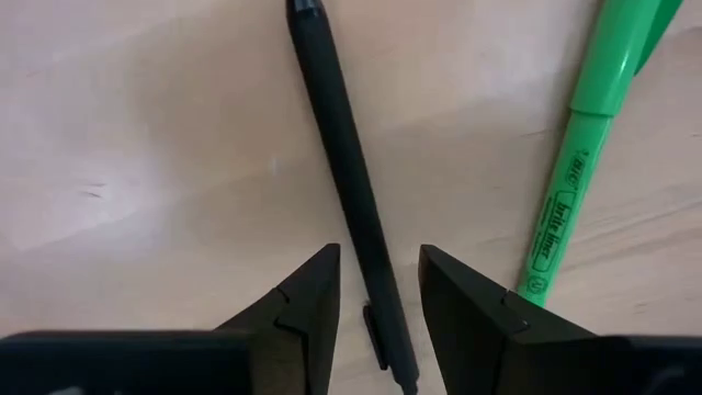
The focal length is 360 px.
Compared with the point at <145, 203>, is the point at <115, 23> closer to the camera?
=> yes
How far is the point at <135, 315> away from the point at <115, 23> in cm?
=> 10
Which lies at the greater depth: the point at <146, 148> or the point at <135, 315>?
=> point at <135, 315>
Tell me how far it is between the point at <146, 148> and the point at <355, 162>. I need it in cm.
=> 6
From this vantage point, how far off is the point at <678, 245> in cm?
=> 12
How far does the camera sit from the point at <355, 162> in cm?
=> 10
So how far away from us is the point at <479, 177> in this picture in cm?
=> 11
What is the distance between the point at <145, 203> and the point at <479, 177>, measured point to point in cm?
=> 10
